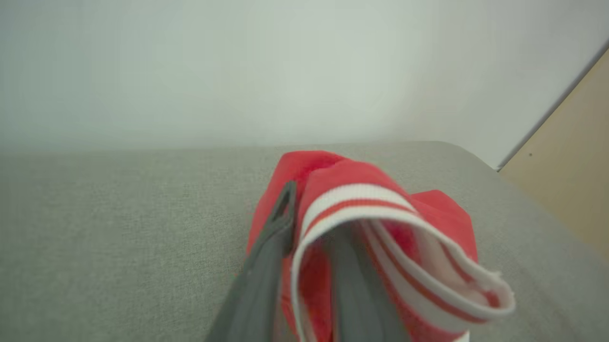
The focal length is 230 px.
What depth does the camera see the spot at (232, 247) at? Tell me briefly.
I'd say 20.3 centimetres.
Depth of the spot at (212, 158) from the viewer? Tell me briefly.
Roughly 30.3 centimetres from the viewpoint.
Distance from the spot at (212, 158) to the spot at (55, 58)? Tell me briefly.
Looks like 25.1 centimetres.
Please estimate how far the spot at (136, 254) lies from the spot at (460, 133). Tell me briefly.
Roughly 94.2 centimetres.
What depth does the camera see the spot at (335, 61) at? Tell me briefly.
Roughly 45.0 centimetres.
